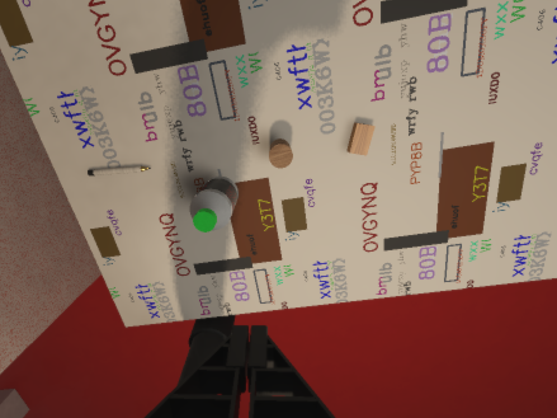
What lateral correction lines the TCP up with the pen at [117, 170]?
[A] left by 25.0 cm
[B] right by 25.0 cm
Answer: [A] left by 25.0 cm
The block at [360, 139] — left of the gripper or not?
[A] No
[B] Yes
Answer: [A] No
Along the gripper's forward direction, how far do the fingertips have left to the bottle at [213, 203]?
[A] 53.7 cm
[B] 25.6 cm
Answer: [B] 25.6 cm
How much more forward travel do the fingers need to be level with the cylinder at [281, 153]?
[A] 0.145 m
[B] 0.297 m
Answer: [B] 0.297 m
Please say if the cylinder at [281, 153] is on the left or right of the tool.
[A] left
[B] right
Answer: [B] right
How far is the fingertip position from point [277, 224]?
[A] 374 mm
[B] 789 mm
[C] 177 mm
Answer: [A] 374 mm
